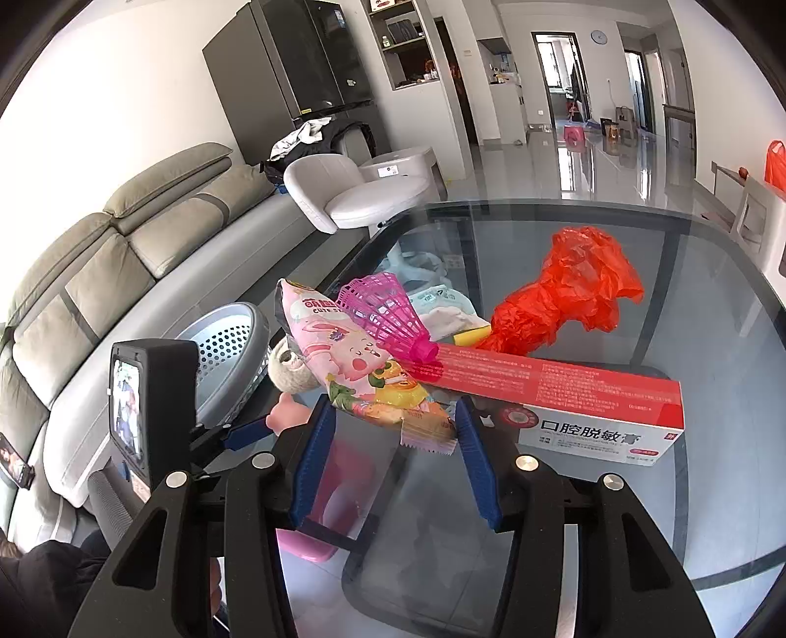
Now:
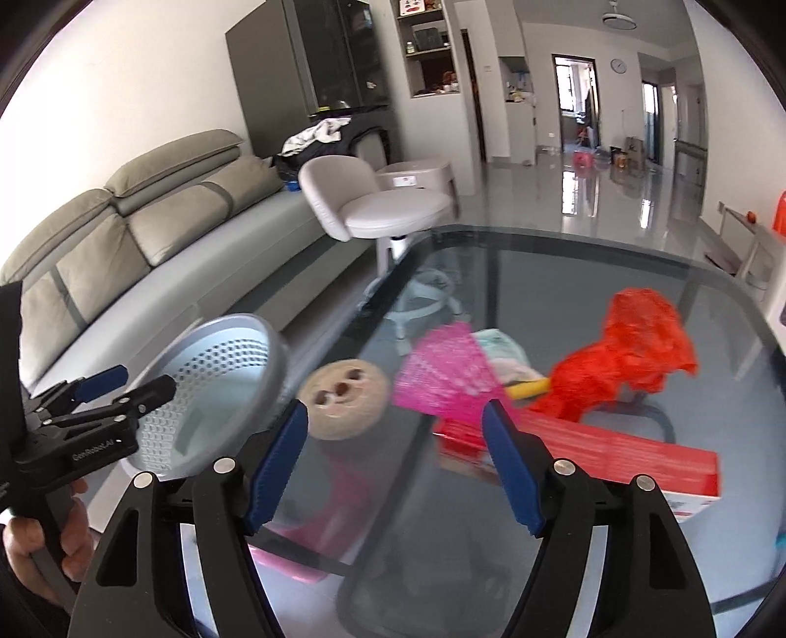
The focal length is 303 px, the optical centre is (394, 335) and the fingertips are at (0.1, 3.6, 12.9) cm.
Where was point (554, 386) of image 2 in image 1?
[493, 327]
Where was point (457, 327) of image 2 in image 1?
[378, 278]
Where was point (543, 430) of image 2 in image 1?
[467, 360]
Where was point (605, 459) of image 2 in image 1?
[532, 384]
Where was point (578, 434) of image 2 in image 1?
[500, 362]
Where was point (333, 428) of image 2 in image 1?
[295, 379]
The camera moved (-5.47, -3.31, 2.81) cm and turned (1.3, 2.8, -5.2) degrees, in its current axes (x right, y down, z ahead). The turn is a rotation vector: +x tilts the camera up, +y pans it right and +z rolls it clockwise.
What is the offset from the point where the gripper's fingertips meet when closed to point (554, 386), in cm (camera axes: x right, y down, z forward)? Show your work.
In image 1: (493, 327)
Lens distortion: too large to triangulate
Estimated depth ≈ 20.7 cm
Right of the camera ≈ 12.3 cm
Down from the camera ≈ 3.9 cm
Offset = (right, down, depth) - fingertips = (12.3, 3.9, 20.7) - (0.1, 3.6, 12.9) = (12.2, 0.3, 7.8) cm
If I closed now, would that point be between the fingertips? no
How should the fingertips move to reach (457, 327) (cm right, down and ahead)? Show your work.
In image 1: (378, 278)
Lens distortion: small
With the camera's turn undone = (378, 278) rotated by (-1.3, -2.8, 5.2) degrees = (368, 283)
Parallax in x = 368 - 457 = -89 px
Pixels from centre = 368 - 394 = -26 px
Depth = (focal length × move right - pixels from centre × move ahead) / parallax = (303 × (-5.47) - (-26) × 2.81) / (-89) = (-1657.41 - (-73.06)) / (-89) = -1584.35 / (-89) = 17.8 cm
Right of the camera = (x - centre x) × depth / focal length = (457 - 394) × 17.8 / 303 = 3.7 cm
Down from the camera = (y - centre y) × depth / focal length = (327 - 335) × 17.8 / 303 = -0.5 cm
Offset = (right, down, depth) - fingertips = (3.7, -0.5, 17.8) - (0.1, 3.6, 12.9) = (3.6, -4.1, 4.9) cm
If I closed now, would that point be between the fingertips? no
